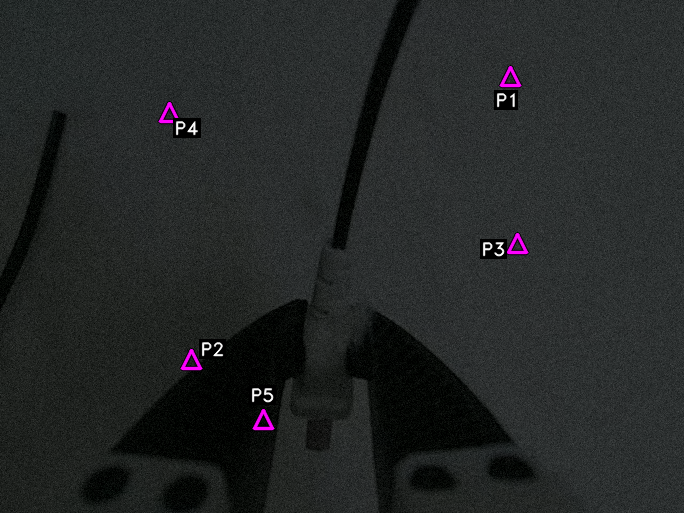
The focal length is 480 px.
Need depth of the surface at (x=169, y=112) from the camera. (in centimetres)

20 cm

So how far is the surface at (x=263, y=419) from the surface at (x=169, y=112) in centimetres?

15 cm

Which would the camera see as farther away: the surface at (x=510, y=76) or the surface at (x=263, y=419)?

The surface at (x=510, y=76)

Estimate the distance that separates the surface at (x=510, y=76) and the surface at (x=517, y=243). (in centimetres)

7 cm

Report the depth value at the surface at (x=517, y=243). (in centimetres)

19 cm

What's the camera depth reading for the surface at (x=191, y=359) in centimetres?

19 cm

